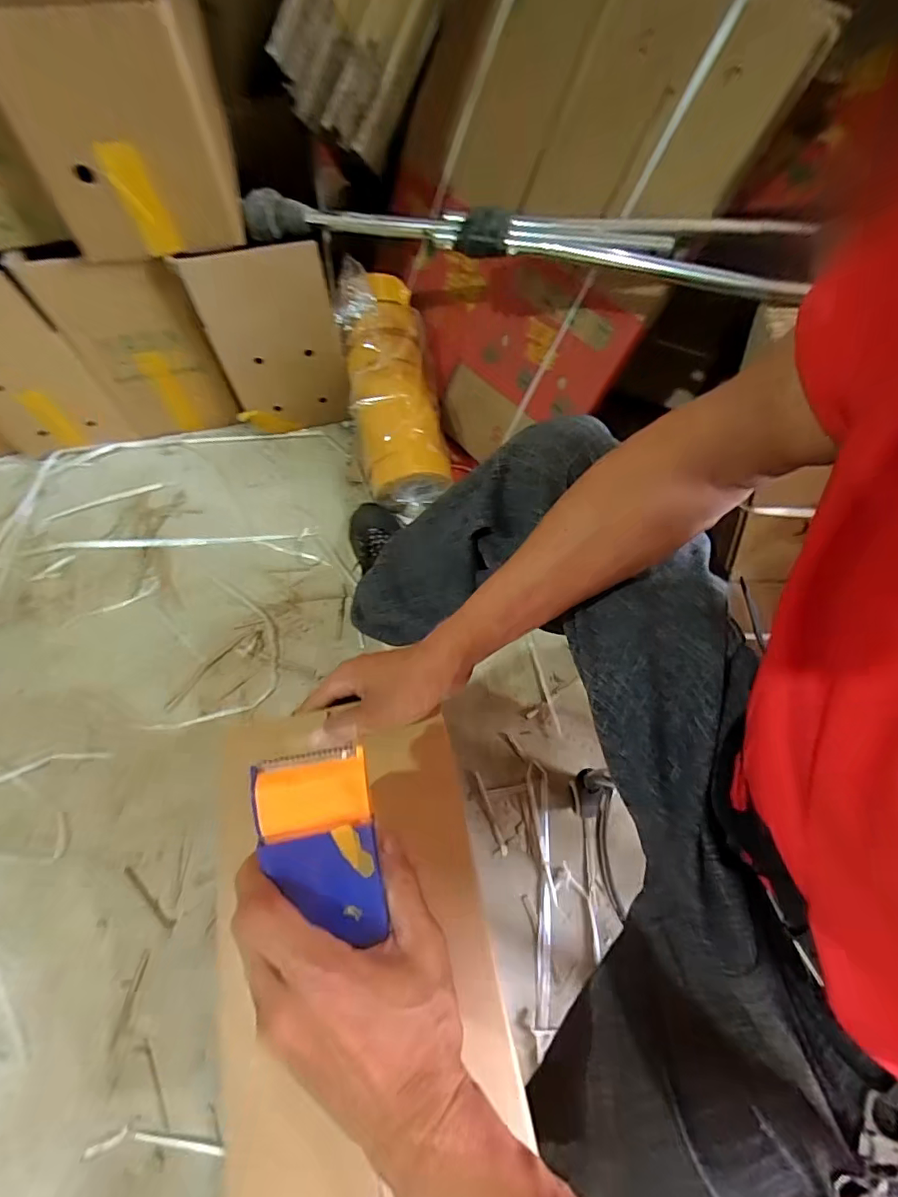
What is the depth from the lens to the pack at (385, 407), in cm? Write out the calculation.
Opposite edges: (348, 260), (406, 523)
Physical size across the line of sight ~ 45.2 cm
Apparent size = sqrt((406 - 348)**2 + (523 - 260)**2) = 269 px
Focal length ~ 520 px
Distance from the camera = focal length * physical size / apparent size = 520 * 45.2 / 269 = 87.4 cm
